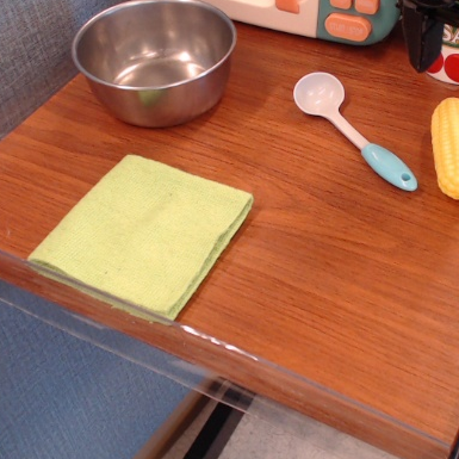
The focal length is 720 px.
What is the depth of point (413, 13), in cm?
44.4
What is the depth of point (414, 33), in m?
0.46
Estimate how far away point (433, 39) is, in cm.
46.9
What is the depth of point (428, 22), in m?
0.45
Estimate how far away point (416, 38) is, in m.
0.46
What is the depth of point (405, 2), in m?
0.44
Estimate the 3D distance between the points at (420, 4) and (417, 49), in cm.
3.1
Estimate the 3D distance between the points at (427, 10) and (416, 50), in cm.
2.9
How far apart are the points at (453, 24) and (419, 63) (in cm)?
3.8
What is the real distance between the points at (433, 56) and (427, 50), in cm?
1.3
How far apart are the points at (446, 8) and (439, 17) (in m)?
0.009
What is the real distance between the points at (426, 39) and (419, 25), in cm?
1.6
